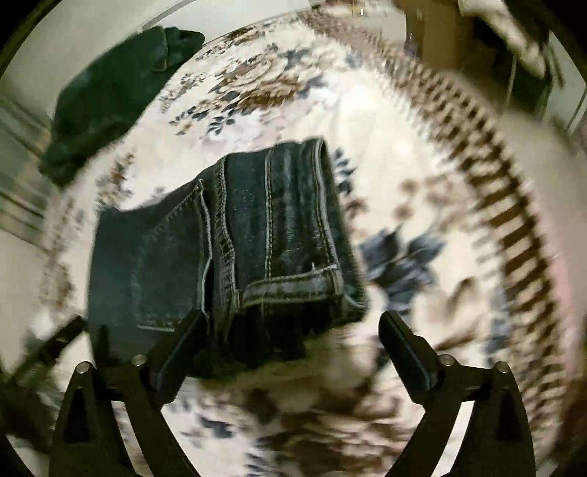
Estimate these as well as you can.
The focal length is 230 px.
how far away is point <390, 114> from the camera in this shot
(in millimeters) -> approx. 278 mm
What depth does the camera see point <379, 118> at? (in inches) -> approx. 11.0 in
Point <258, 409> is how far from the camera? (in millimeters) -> approx. 195 mm
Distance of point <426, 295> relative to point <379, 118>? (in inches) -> approx. 9.9 in
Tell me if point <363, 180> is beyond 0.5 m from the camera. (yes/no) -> no
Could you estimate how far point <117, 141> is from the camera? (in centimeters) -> approx. 47.7 cm
